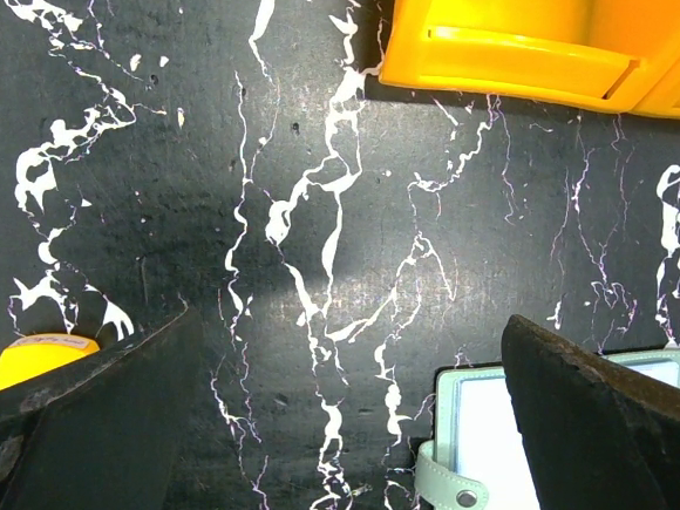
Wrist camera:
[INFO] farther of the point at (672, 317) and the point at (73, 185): The point at (672, 317).
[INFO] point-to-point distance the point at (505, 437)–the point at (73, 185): 25.3 centimetres.
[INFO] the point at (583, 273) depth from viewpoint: 27.5 centimetres.
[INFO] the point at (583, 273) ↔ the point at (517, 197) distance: 6.0 centimetres.
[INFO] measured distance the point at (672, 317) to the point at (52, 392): 31.8 centimetres.
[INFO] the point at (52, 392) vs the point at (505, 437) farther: The point at (505, 437).
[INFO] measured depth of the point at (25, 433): 7.2 centimetres.
